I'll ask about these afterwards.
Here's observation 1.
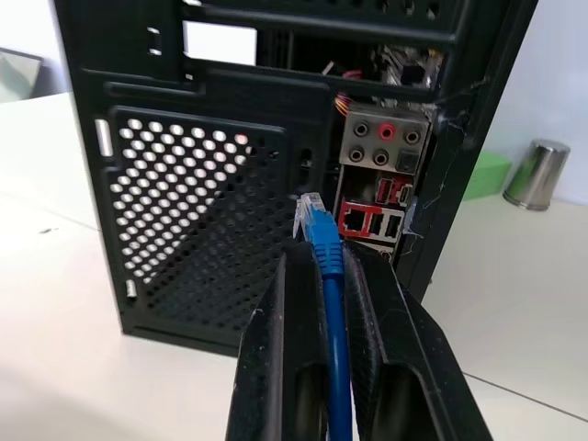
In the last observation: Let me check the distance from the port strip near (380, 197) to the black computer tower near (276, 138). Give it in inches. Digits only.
2.4

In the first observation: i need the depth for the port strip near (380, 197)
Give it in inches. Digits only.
7.2

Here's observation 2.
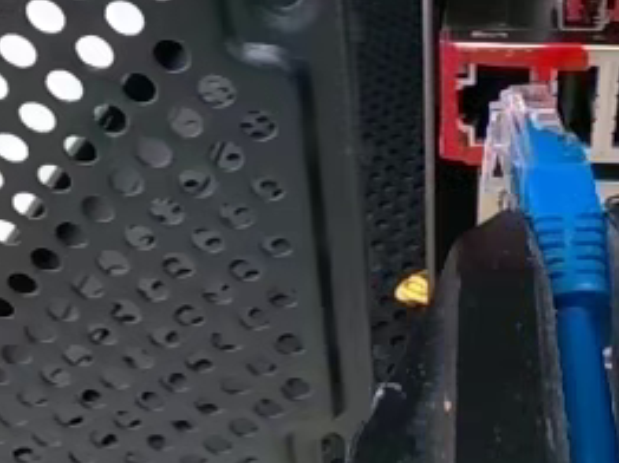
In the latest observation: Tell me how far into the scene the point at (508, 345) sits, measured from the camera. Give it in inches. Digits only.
2.7

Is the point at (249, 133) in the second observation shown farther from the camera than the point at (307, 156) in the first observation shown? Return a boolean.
False

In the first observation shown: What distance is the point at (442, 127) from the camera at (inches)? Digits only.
6.3

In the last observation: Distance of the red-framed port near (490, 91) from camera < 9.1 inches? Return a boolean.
True

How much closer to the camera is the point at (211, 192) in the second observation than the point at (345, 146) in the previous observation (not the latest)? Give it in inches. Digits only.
0.9

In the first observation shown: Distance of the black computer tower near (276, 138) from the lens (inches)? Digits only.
6.6

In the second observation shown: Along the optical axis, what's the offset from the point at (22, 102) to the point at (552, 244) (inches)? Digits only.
-1.8

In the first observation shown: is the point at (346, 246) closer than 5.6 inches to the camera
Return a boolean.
True

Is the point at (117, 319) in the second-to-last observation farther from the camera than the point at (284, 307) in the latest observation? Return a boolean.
True

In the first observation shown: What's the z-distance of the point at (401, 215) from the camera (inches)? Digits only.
7.3

